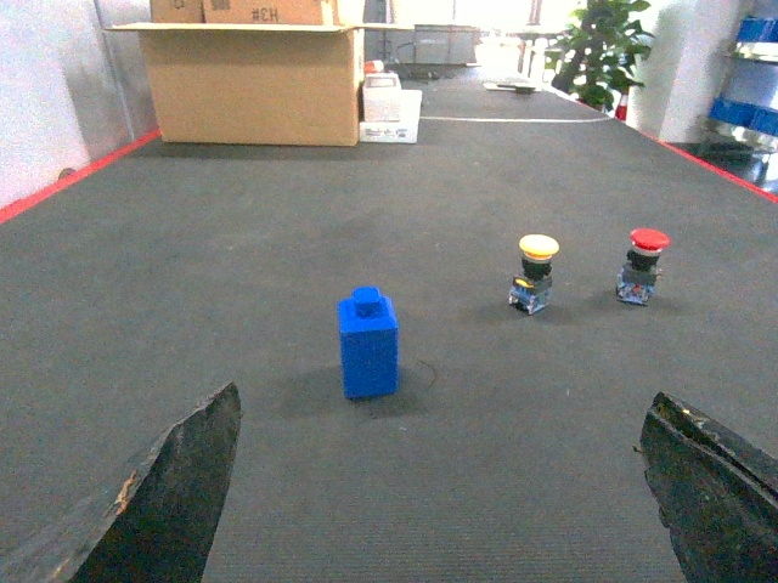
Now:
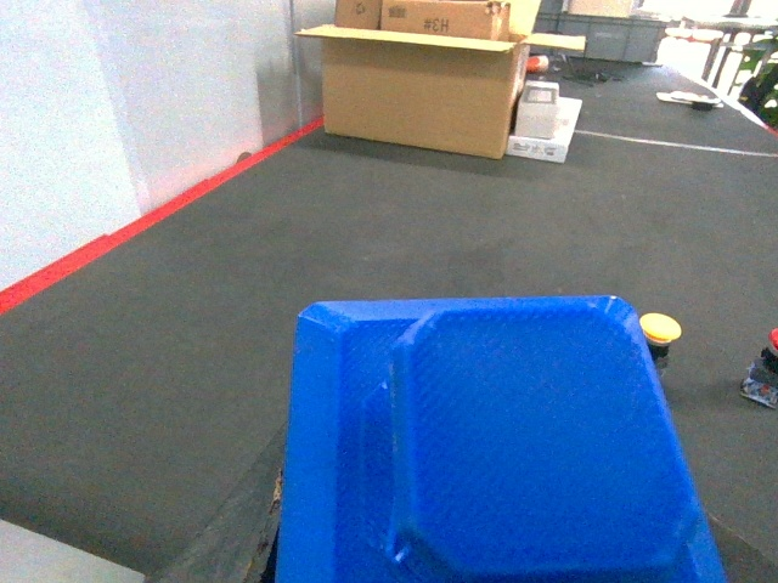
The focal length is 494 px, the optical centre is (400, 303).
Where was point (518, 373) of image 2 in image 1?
moved
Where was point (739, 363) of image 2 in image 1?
[610, 274]
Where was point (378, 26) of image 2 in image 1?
[202, 20]
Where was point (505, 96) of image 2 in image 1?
[348, 81]
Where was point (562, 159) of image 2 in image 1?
[414, 140]
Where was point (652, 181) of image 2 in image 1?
[498, 149]
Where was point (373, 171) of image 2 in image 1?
[224, 170]
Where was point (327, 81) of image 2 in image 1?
[154, 84]
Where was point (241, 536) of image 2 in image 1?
on the gripper
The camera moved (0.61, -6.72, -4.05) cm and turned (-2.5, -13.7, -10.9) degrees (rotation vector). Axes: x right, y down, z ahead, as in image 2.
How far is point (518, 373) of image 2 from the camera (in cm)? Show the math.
Match in image 1: it moved, so can't triangulate
Estimated depth: about 6.3 cm
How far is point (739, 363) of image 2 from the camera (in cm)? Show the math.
Match in image 1: (610, 274)
Lens distortion: small
Without the rotation = (610, 274) rotated by (2.5, 13.7, 10.9) degrees = (773, 305)
Shift in y = 305 - 363 = -58 px
Pixels from centre = 305 - 303 = 2 px
Depth = (focal length * move down - pixels from centre * move ahead) / shift = (494 * (-6.72) - 2 * (-4.05)) / (-58) = (-3319.68 - (-8.1)) / (-58) = -3311.58 / (-58) = 57.1 cm
